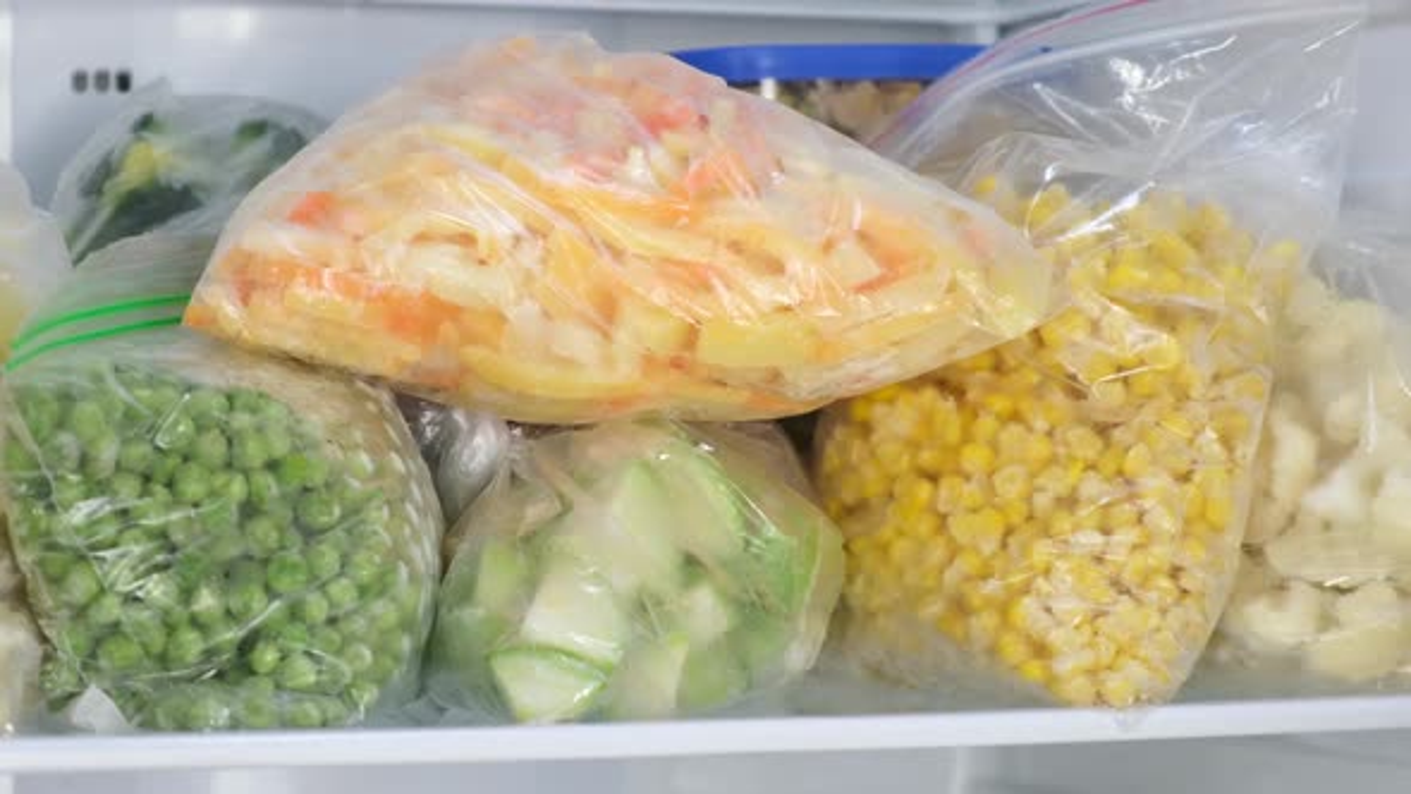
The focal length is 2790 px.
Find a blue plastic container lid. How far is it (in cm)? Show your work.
Pixel: (831, 60)
Edge pixels: (675, 56), (981, 49)
Size in pixels = sqrt((981 - 675)^2 + (56 - 49)^2) = 306 px
Physical size ≈ 11.0 cm
Depth = focal length * physical size / size in pixels = 2790 * 11.0 / 306 = 100.3 cm
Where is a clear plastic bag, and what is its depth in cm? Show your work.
Pixel: (611, 245)
Edge pixels: (230, 223), (1048, 281)
Size in pixels = sqrt((1048 - 230)^2 + (281 - 223)^2) = 820 px
Physical size ≈ 25.0 cm
Depth = focal length * physical size / size in pixels = 2790 * 25.0 / 820 = 85.1 cm
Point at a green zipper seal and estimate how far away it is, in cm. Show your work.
Pixel: (96, 314)
Edge pixels: (10, 340), (190, 292)
Size in pixels = sqrt((190 - 10)^2 + (340 - 292)^2) = 186 px
Physical size ≈ 5.7 cm
Depth = focal length * physical size / size in pixels = 2790 * 5.7 / 186 = 85.5 cm
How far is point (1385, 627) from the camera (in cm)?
90.4
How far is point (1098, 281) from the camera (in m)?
0.897
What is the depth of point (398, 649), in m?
0.838
